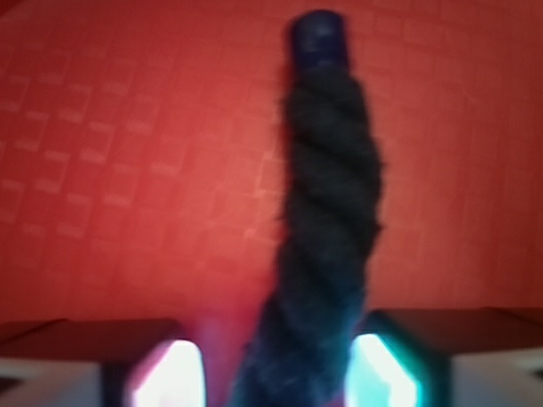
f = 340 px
<question>What's the depth of the spot at 76,287 in this frame (inches)?</question>
<answer>2.7 inches</answer>
<question>Is distance camera to the spot at 155,120 smaller than 4 inches? (Y/N)</question>
<answer>Y</answer>
<question>distance from camera to the spot at 246,268 (inches)?</question>
<answer>2.7 inches</answer>
<question>the camera and the spot at 382,252 less than 4 inches apart? (Y/N)</question>
<answer>Y</answer>
<question>Roughly how far is the spot at 382,252 from the spot at 476,291 in the actual scene (inches)?</question>
<answer>0.9 inches</answer>
<question>From where this photo was taken, how far away is the spot at 459,181 (inches)?</question>
<answer>2.9 inches</answer>
<question>How far into the scene is the spot at 171,295, counting from the camera (inches)?</question>
<answer>2.7 inches</answer>
